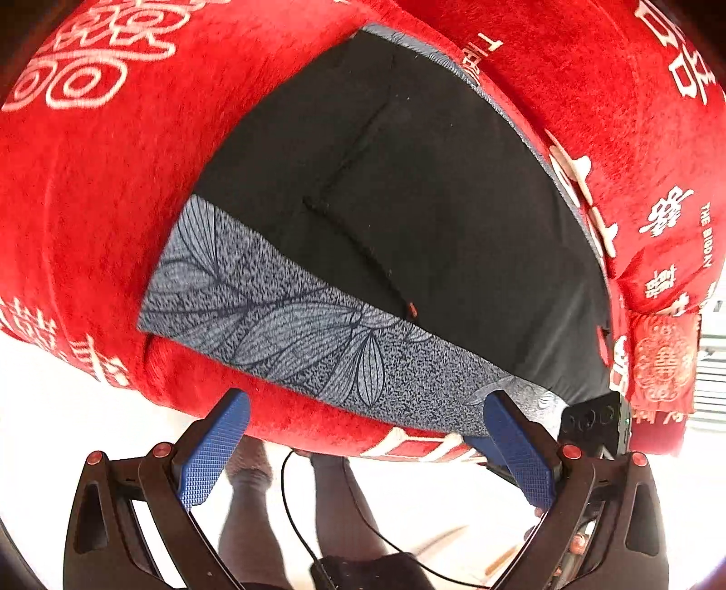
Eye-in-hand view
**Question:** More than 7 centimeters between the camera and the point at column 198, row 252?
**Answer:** Yes

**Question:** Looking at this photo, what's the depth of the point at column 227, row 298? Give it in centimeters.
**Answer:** 11.6 centimeters

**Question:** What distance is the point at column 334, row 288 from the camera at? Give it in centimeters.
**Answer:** 13.6 centimeters

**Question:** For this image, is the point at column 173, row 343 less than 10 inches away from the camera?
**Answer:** Yes

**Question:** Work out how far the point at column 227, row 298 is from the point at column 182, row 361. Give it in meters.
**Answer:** 0.053 meters

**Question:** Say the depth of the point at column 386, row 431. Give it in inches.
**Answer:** 7.5 inches

